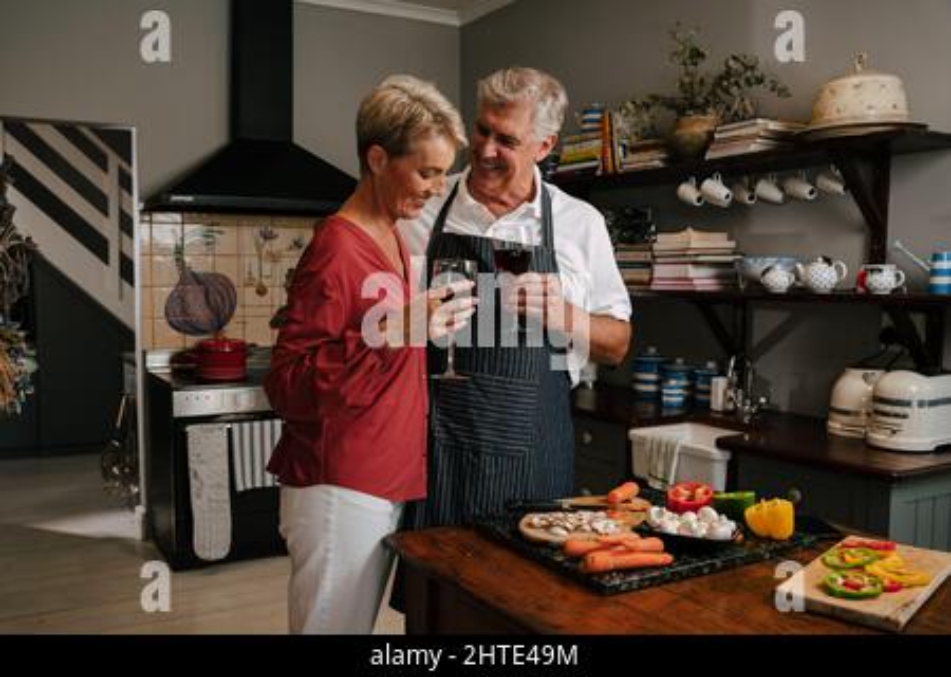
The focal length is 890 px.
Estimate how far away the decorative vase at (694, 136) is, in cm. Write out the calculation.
Edges: (670, 136), (713, 135)
True size ≈ 16.3 cm
Size in the image = sqrt((713 - 670)^2 + (136 - 135)^2) = 43 px
Distance = focal length * true size / size in the image = 890 * 16.3 / 43 = 337.4 cm
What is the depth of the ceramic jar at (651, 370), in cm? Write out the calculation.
Edges: (653, 346), (642, 400)
True size ≈ 23.6 cm
Size in the image = sqrt((653 - 642)^2 + (400 - 346)^2) = 55 px
Distance = focal length * true size / size in the image = 890 * 23.6 / 55 = 381.9 cm
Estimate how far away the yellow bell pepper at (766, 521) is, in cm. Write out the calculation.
Edges: (743, 518), (795, 518)
True size ≈ 8.8 cm
Size in the image = 795 - 743 = 52 px
Distance = focal length * true size / size in the image = 890 * 8.8 / 52 = 150.6 cm
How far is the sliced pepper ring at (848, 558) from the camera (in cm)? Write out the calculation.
Edges: (821, 558), (882, 556)
True size ≈ 9.5 cm
Size in the image = sqrt((882 - 821)^2 + (558 - 556)^2) = 61 px
Distance = focal length * true size / size in the image = 890 * 9.5 / 61 = 138.6 cm
